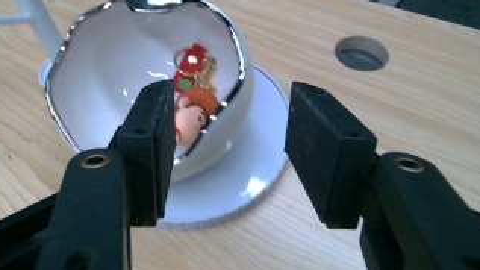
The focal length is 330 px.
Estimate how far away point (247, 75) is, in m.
0.198
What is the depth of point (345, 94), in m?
0.290
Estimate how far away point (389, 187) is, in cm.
6.2
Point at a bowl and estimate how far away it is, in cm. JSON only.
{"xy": [158, 35], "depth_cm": 26.6}
